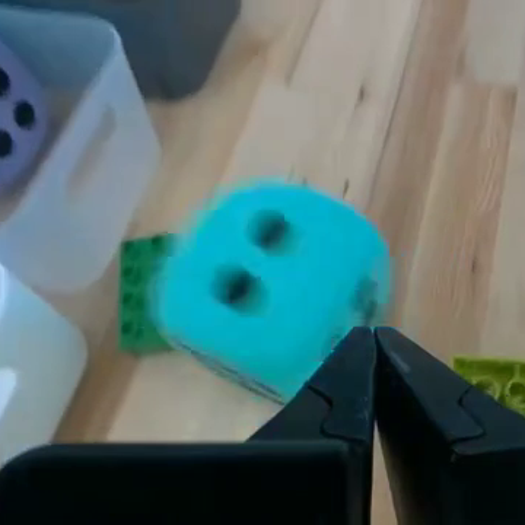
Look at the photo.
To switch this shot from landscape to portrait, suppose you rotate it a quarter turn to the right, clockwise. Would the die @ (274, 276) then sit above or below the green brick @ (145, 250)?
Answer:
below
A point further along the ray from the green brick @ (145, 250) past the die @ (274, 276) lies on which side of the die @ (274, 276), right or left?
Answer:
right
